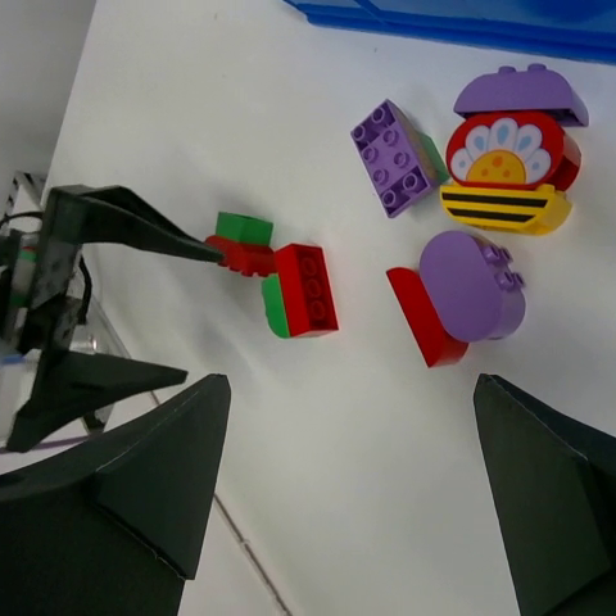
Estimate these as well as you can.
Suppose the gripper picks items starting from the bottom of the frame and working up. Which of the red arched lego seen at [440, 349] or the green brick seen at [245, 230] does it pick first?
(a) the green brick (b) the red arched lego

b

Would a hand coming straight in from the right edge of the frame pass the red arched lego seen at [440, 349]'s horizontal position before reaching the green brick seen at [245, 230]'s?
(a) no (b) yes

b

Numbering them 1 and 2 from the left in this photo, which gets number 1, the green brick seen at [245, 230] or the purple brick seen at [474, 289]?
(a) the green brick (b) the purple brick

a

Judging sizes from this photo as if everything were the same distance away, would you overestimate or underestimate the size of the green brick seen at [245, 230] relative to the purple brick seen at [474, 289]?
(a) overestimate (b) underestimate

b

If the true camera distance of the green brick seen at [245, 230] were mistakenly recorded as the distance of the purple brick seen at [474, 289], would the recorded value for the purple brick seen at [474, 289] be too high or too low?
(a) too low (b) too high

b

